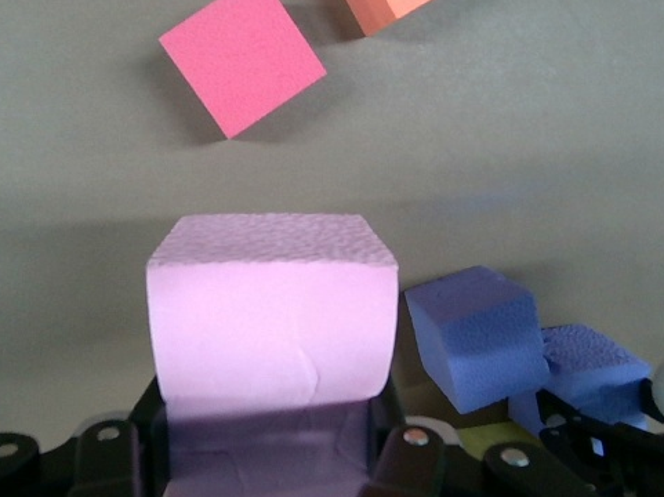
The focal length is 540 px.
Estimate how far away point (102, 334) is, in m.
0.33
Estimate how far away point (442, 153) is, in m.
0.35
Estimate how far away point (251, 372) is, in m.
0.13
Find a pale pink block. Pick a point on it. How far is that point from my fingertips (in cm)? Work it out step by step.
Where the fingertips would meet: at (275, 404), depth ~ 16.4 cm
Pale pink block: at (272, 307), depth ~ 12.6 cm
Ahead = object depth - fingertip depth = 12.6 - 16.4 = -3.8 cm
Right of the fingertips ~ 0.2 cm
Down from the fingertips ~ -3.7 cm
Total distance = sqrt(ahead**2 + right**2 + down**2) = sqrt((-3.8)**2 + 0.2**2 + (-3.7)**2) = 5.3 cm
